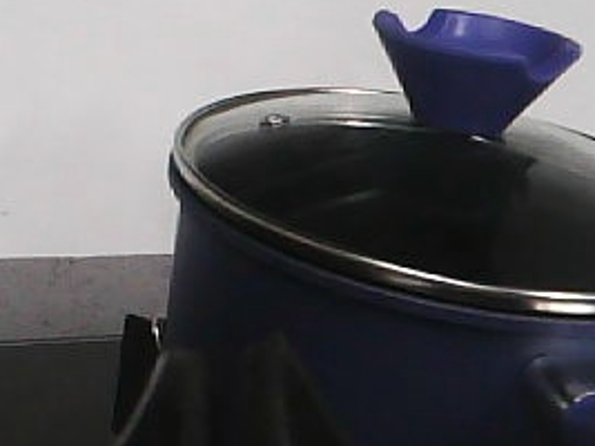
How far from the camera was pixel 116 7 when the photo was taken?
0.540 meters

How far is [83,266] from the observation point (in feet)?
1.911

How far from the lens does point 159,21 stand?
552 mm

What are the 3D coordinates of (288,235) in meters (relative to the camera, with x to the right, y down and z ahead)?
(-0.002, 0.003, 0.274)

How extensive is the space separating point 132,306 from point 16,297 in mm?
57

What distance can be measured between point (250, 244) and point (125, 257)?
1.076 ft

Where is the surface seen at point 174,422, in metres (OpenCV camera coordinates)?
(-0.010, 0.017, 0.095)

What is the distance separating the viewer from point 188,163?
1.043ft

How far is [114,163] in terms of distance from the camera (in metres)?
0.576

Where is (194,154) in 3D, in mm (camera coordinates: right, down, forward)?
(-31, -20, 325)

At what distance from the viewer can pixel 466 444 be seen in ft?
0.898

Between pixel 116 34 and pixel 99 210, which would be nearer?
pixel 116 34

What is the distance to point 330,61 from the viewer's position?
598 millimetres

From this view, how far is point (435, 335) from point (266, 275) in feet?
0.150

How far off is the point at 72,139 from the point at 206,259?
28.0 cm

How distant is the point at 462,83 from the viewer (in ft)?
1.004

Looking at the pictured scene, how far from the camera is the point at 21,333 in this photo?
1.675ft

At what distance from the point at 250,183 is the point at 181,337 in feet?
0.169

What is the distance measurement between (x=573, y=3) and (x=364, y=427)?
433 mm
